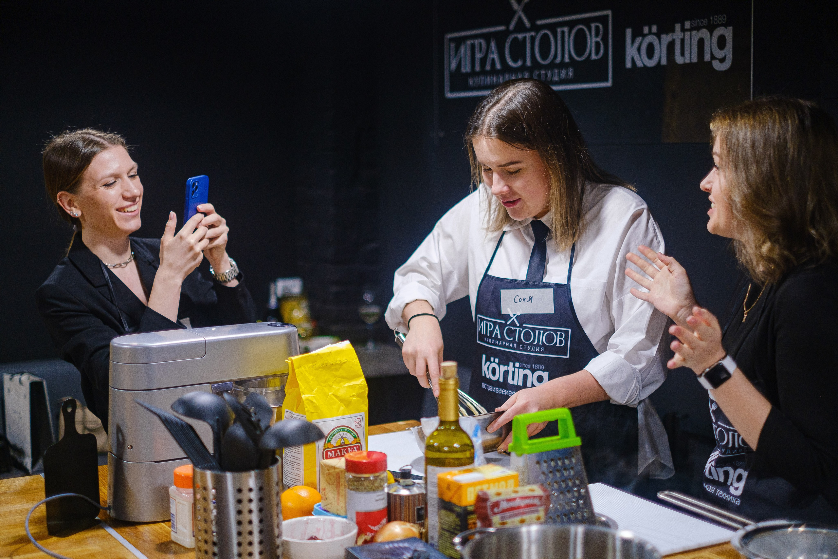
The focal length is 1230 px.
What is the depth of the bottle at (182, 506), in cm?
201.9
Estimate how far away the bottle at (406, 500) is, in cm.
205.9
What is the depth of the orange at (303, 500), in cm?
202.9
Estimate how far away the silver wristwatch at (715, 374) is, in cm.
212.6
